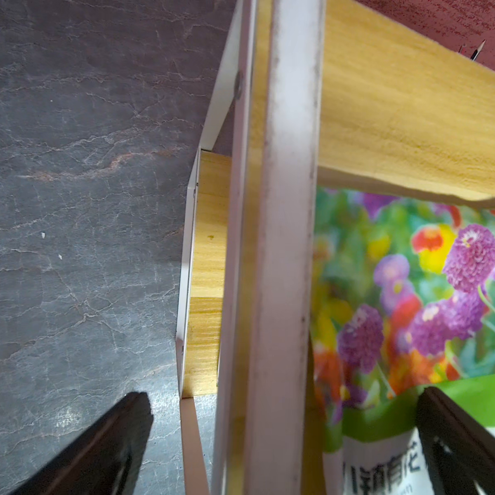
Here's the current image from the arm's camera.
Q1. Give the distance from the end effector fingertips to the zinnia packet at 421,317.
A1. 5.4 centimetres.

